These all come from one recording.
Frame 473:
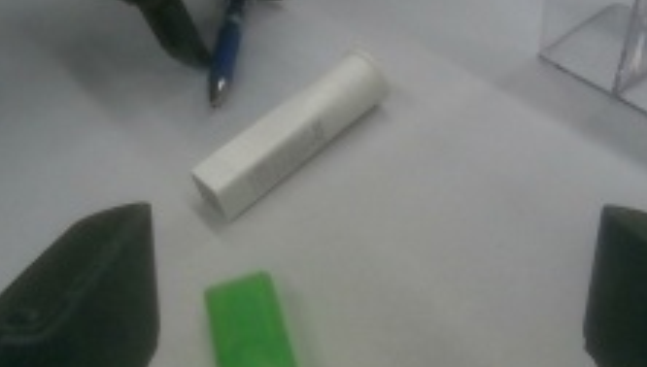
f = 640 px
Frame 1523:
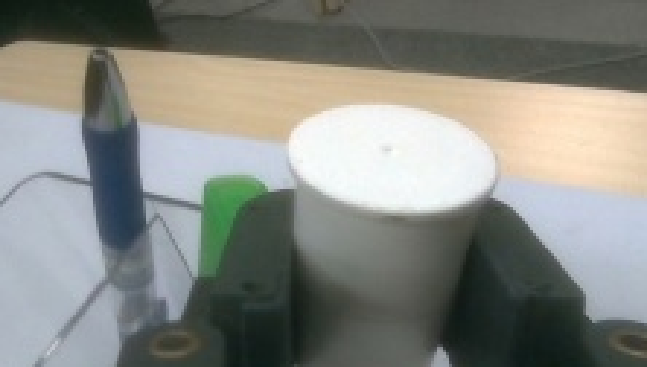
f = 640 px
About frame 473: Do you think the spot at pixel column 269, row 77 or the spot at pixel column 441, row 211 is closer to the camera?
The spot at pixel column 441, row 211.

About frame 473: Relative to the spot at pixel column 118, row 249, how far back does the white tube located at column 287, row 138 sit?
Approx. 168 mm.

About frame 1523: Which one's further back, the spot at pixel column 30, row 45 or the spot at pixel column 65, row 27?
The spot at pixel column 65, row 27.

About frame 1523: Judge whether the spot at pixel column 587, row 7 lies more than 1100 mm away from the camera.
Yes.

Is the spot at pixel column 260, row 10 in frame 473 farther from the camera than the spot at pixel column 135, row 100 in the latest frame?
No.

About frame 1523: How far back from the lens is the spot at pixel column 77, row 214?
Approx. 174 mm.

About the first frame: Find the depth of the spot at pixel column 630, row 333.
Approx. 90 mm.

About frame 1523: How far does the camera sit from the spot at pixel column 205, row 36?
Approx. 1853 mm.

